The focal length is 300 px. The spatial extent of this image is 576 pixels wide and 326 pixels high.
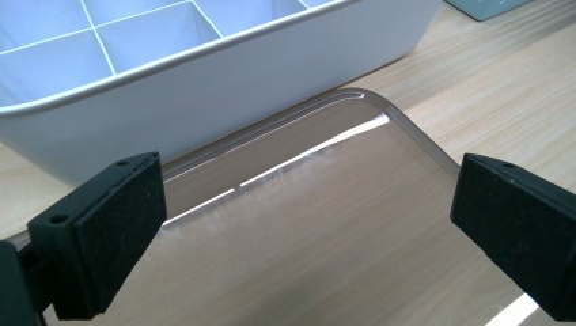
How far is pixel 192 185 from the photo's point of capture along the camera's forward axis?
0.182 meters

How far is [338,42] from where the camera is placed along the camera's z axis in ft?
0.601

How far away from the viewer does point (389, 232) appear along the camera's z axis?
0.561 ft

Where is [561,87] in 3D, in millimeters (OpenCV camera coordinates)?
(230, -64, 246)

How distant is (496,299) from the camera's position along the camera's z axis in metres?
0.154

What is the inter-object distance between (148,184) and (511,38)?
0.345 metres

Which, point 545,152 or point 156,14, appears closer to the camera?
point 156,14

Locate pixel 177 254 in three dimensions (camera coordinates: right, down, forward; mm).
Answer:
(-60, 50, 160)

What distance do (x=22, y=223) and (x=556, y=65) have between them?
420mm

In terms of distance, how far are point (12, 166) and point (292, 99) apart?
0.184 m

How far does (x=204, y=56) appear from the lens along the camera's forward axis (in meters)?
0.134

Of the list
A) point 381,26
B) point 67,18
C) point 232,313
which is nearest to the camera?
point 232,313

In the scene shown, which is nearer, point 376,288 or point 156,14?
point 376,288

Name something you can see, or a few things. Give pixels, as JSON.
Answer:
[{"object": "clear flat lid", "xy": [326, 224]}]

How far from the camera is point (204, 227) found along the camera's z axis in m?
0.168

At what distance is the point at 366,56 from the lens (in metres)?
0.216

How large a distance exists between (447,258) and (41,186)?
0.243 m

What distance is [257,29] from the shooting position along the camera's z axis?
5.49 inches
